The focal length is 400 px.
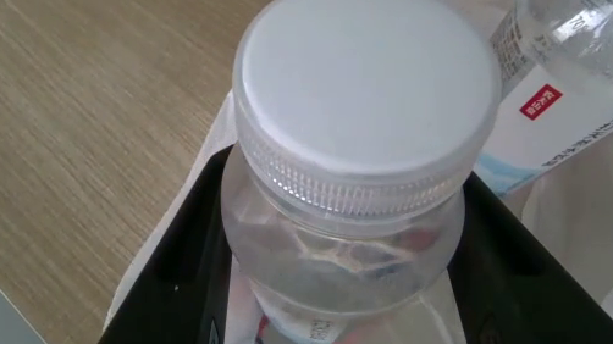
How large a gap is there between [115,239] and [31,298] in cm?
5.6

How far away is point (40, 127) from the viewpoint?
0.265 meters

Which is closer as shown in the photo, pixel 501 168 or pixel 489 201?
pixel 489 201

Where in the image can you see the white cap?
(362,81)

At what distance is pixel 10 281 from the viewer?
22.7 cm

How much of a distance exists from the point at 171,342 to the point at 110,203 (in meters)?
0.205

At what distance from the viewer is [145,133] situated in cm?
26.5

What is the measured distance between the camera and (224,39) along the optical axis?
29.5 cm

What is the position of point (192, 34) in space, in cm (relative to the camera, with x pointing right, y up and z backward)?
(-8.5, 10.3, -29.6)

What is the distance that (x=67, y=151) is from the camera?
0.259m

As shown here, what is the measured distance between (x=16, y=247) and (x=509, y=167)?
272 mm

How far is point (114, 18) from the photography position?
30.1cm

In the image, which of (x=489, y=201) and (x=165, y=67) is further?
(x=165, y=67)

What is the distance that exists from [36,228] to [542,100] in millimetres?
272

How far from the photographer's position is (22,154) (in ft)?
0.844

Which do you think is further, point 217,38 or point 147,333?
point 217,38

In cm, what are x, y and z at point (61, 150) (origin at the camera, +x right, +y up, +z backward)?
(-16.2, 1.4, -25.9)

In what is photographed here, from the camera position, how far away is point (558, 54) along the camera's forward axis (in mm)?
116
